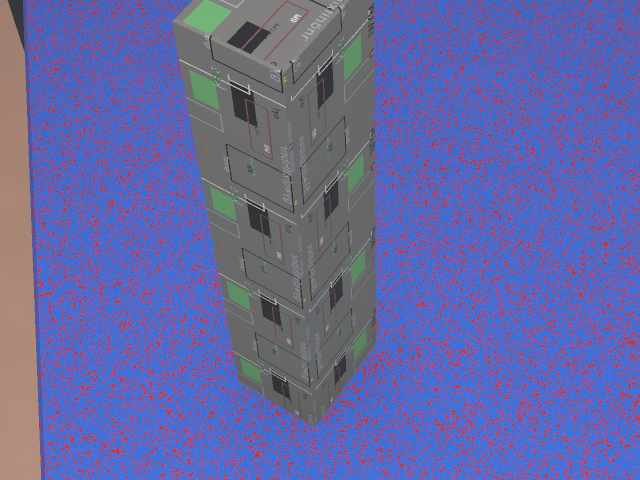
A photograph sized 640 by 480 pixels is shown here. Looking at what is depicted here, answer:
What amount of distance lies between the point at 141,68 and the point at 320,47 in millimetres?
280

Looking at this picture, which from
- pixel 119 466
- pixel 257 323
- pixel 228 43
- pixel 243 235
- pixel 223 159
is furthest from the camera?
pixel 119 466

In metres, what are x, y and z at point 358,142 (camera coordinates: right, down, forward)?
(0.012, -0.031, 0.406)

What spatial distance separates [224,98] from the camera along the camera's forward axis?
364 mm

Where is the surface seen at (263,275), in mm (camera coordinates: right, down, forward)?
(-19, 12, 432)

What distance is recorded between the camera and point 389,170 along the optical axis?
57.5 cm

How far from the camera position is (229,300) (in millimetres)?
463

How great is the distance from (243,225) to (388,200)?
161mm

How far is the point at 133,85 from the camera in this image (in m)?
0.610

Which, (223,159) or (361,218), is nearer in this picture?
(223,159)

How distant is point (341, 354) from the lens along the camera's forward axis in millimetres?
490

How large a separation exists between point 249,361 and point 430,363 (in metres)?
0.075

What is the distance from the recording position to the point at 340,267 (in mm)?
444

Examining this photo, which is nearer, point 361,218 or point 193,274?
point 361,218

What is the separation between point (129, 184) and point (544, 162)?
184 mm

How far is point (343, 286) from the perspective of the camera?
456 millimetres

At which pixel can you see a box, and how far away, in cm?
[288, 185], 37.9 cm

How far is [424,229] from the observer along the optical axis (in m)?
0.555
